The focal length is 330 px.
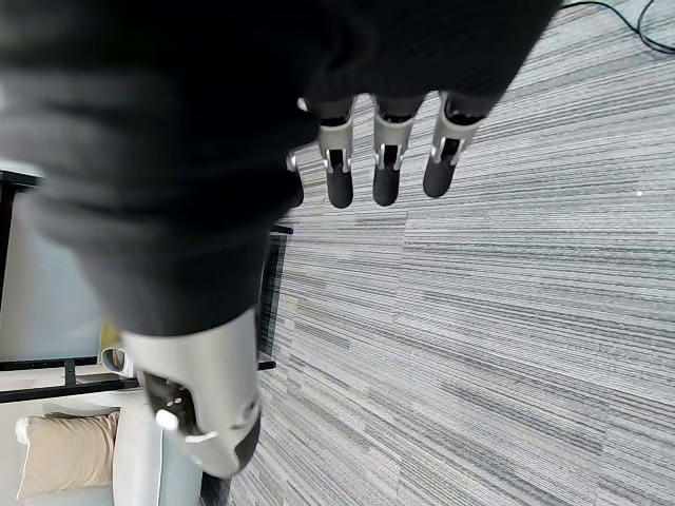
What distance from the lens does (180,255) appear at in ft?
0.187

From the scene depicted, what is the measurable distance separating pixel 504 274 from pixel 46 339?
127.4cm

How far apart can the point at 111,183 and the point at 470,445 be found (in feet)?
2.553

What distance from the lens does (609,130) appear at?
0.534 meters

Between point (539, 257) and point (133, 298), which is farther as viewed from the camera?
point (539, 257)

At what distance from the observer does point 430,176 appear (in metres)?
0.161

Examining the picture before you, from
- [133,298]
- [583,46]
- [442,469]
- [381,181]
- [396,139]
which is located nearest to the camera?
[133,298]

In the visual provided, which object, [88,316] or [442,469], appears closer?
[442,469]

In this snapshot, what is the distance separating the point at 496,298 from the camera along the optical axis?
25.60 inches

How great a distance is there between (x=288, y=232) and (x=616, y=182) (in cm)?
93.5

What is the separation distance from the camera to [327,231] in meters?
1.071

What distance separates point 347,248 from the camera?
99.2cm

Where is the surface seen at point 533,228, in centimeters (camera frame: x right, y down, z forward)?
(38.9, -7.7, 61.0)

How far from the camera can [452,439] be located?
2.256ft

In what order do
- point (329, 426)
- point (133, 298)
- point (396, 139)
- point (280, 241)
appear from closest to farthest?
point (133, 298), point (396, 139), point (329, 426), point (280, 241)

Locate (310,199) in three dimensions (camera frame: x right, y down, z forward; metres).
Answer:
(-0.039, -0.247, 1.157)

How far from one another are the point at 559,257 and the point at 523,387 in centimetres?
23.9

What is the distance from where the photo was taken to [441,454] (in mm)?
705

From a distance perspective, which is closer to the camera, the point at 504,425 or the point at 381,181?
the point at 381,181

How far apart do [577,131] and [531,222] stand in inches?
6.58

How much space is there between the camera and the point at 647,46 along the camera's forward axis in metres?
0.500

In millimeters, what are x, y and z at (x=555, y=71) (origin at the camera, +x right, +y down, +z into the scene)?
(426, -364, 600)

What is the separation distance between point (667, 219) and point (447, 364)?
433mm
